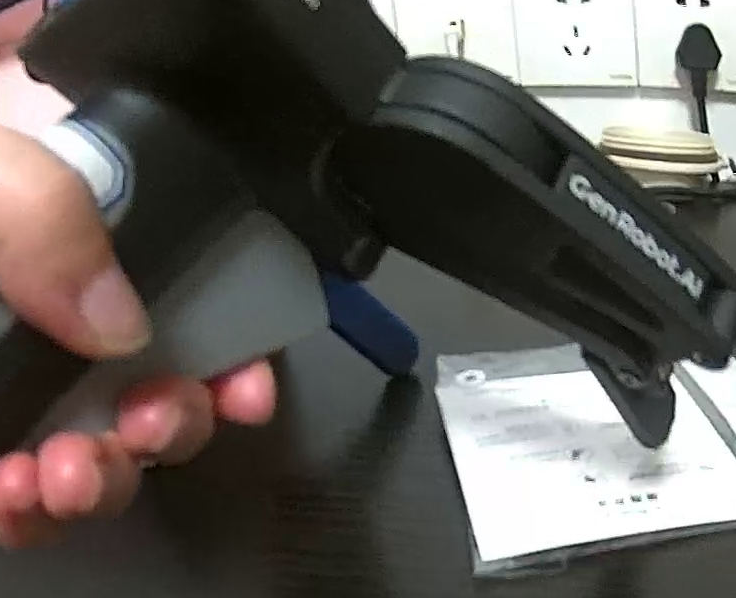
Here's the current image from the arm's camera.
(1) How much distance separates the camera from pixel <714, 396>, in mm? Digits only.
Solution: 235
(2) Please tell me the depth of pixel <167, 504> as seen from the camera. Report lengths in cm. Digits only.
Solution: 21.9
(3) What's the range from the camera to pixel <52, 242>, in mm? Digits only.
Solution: 109
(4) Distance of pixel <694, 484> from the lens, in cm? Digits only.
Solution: 19.2
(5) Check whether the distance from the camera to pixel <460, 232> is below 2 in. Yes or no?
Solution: No.
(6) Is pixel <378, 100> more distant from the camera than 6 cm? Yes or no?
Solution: Yes.
